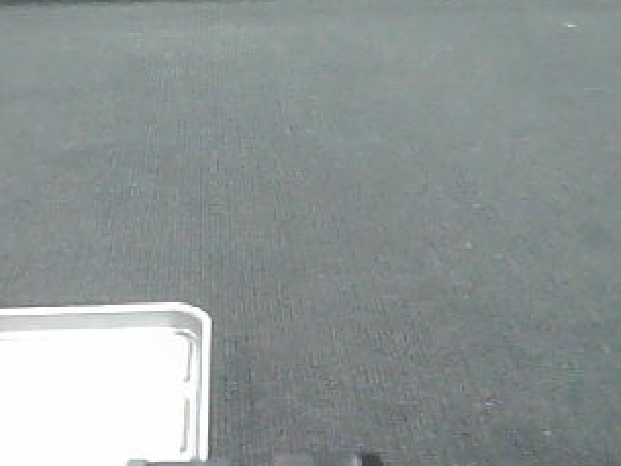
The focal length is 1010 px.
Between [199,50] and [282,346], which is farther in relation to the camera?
[199,50]

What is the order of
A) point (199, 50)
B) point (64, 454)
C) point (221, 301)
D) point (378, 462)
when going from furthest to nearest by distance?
point (199, 50) > point (221, 301) > point (64, 454) > point (378, 462)

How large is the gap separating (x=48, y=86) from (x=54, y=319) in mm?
351

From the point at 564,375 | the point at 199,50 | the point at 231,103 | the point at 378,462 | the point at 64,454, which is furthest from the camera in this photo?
the point at 199,50

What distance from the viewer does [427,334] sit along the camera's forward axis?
0.413 metres

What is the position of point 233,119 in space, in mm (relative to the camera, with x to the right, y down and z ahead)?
(-50, -74, 654)

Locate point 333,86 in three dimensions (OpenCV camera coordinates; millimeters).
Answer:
(16, -103, 716)

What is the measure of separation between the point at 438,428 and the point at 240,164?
0.868 ft

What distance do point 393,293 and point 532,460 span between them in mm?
120

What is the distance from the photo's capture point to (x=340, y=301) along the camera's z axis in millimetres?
436

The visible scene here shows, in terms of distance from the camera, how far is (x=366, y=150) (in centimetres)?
60.1

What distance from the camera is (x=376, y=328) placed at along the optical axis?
0.415m

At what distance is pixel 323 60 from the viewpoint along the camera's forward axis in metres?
0.773

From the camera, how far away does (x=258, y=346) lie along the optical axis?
0.403 m

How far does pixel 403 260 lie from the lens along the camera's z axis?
47.3 centimetres

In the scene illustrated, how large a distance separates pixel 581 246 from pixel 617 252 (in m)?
0.016

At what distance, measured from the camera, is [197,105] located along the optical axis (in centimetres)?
68.0

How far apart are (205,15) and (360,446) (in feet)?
2.058

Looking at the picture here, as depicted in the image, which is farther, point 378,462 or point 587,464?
point 587,464

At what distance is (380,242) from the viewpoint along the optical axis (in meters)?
0.491

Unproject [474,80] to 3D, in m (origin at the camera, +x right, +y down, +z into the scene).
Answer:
(0.115, -0.107, 0.723)

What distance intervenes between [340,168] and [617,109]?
0.206 meters
